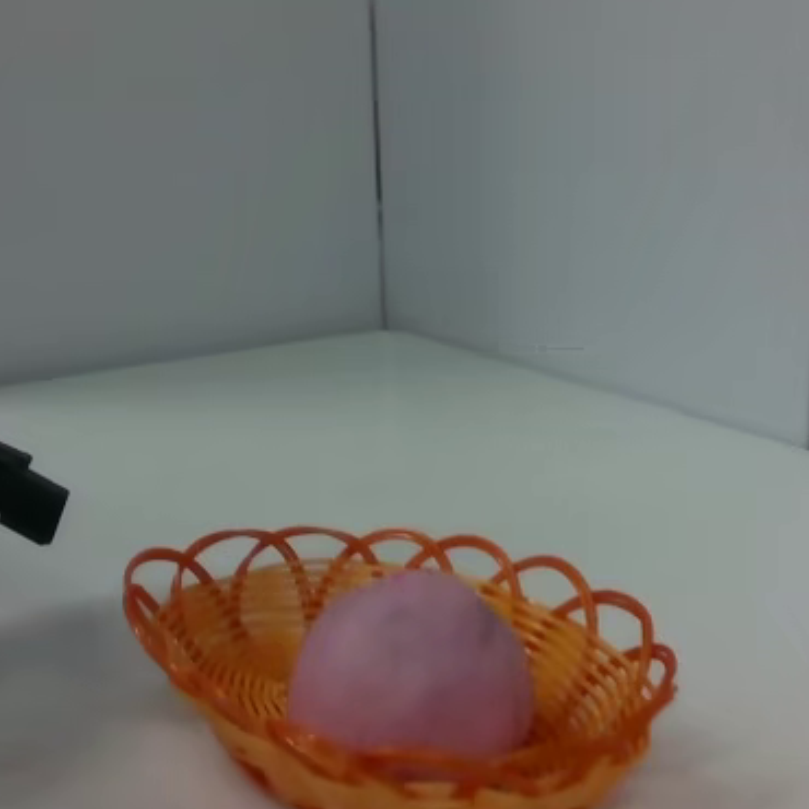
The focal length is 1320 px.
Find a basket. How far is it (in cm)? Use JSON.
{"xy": [224, 637], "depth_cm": 41.9}
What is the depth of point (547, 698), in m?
0.375
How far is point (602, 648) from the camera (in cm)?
37.2
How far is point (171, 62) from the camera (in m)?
0.850
